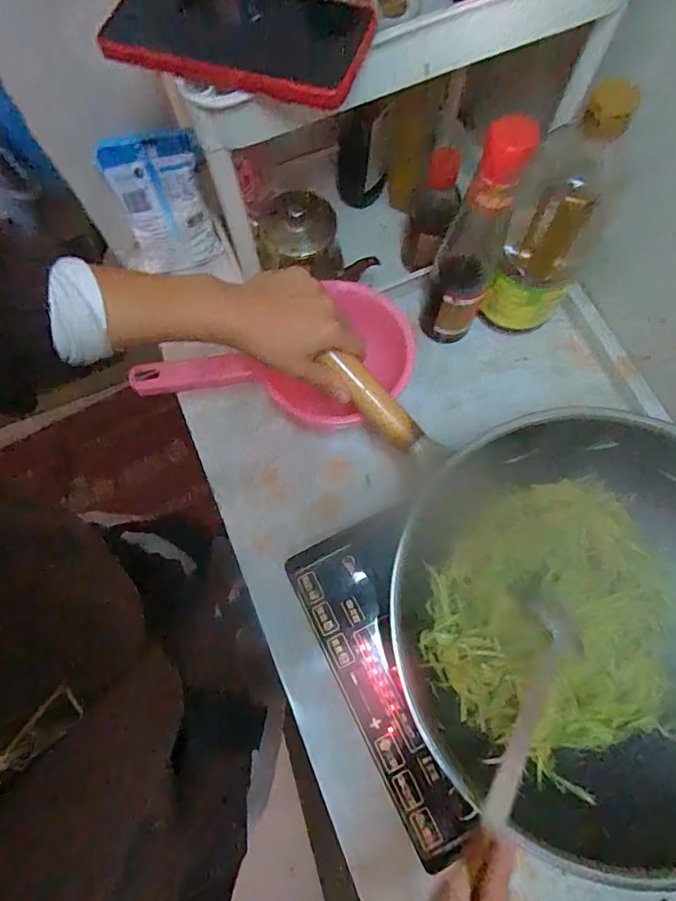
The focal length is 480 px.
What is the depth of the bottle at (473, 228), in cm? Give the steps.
Endpoints: (521, 115), (436, 341)
True span ≈ 23.1 cm
Apparent span = √((521 - 436)² + (341 - 115)²) = 241 px
Distance = focal length · true span / apparent span = 480 · 23.1 / 241 = 46.0 cm
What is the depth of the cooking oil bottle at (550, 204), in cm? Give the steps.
Endpoints: (605, 78), (520, 333)
True span ≈ 25.6 cm
Apparent span = √((605 - 520)² + (333 - 78)²) = 269 px
Distance = focal length · true span / apparent span = 480 · 25.6 / 269 = 45.7 cm
